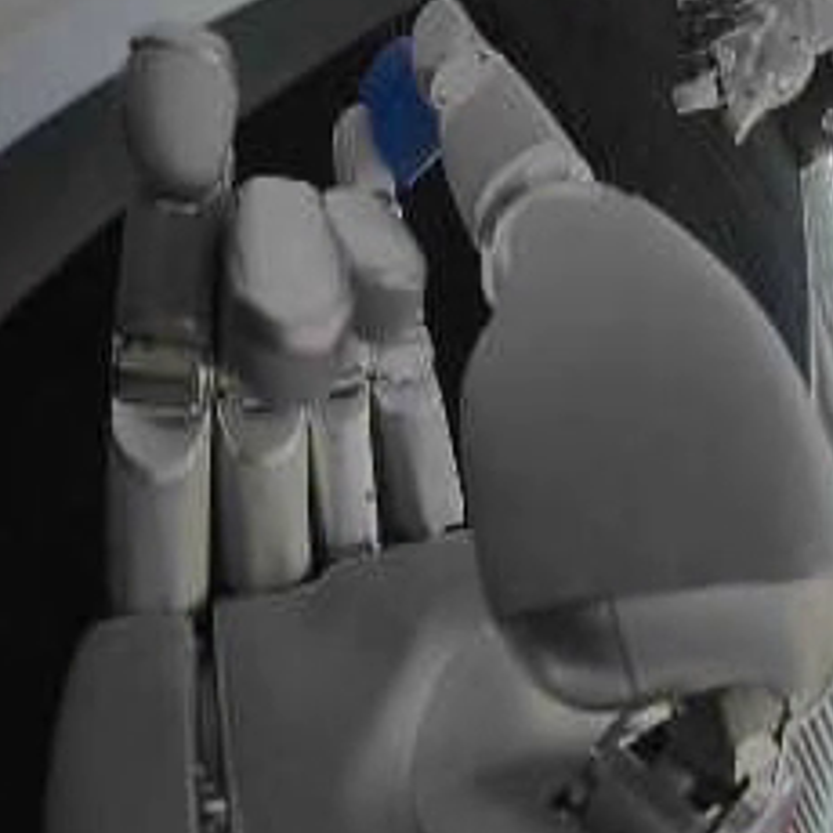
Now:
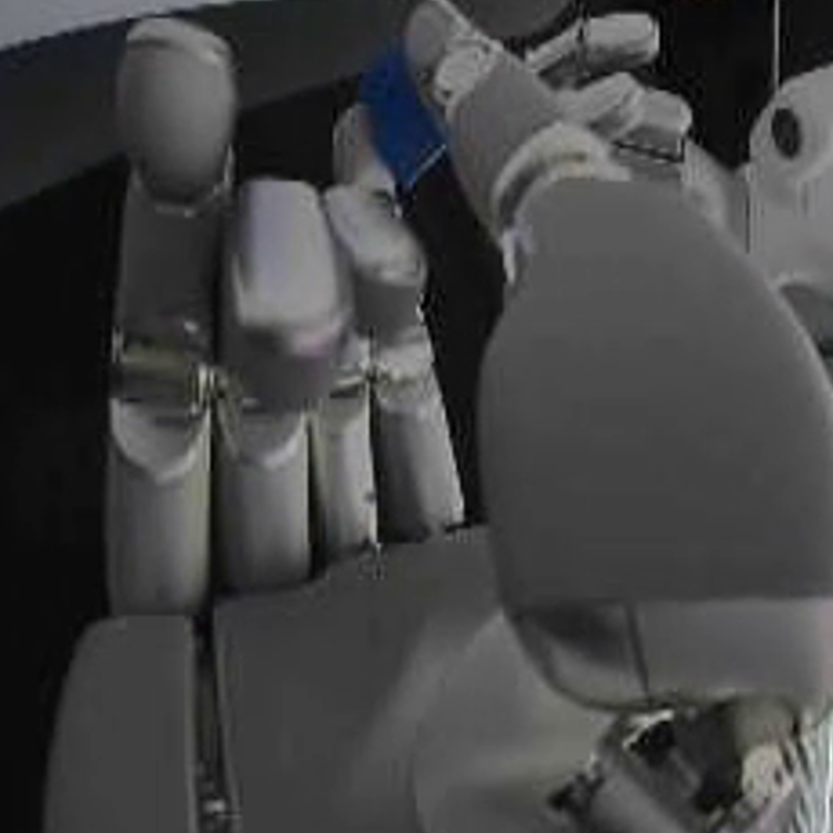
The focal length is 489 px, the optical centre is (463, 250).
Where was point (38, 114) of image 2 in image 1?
[319, 15]
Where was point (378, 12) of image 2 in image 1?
out of view
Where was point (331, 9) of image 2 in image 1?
out of view
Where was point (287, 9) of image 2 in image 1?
out of view
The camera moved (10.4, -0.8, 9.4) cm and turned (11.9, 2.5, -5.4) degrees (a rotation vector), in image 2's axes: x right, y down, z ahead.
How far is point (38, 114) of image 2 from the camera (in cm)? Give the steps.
Match in image 1: (319, 15)
Lens distortion: too large to triangulate
Depth by eye ≈ 16.1 cm
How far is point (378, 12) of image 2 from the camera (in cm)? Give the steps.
Match in image 1: out of view, so can't triangulate
Depth by eye ≈ 32.4 cm
